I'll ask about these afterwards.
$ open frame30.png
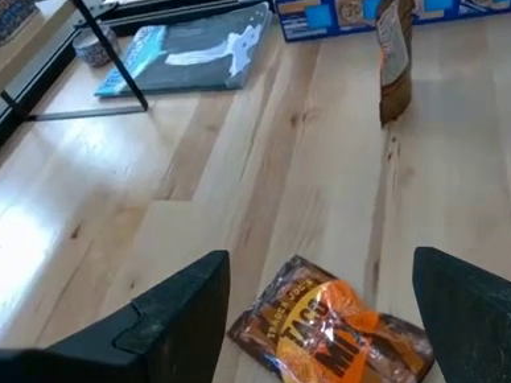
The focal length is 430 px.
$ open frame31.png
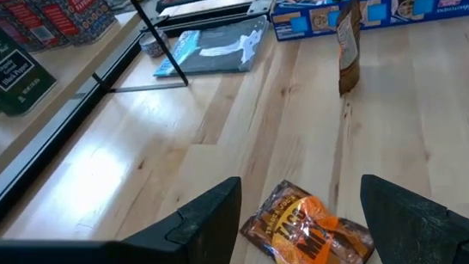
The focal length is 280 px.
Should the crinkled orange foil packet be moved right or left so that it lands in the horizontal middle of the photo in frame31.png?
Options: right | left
left
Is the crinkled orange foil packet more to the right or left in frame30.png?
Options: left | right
right
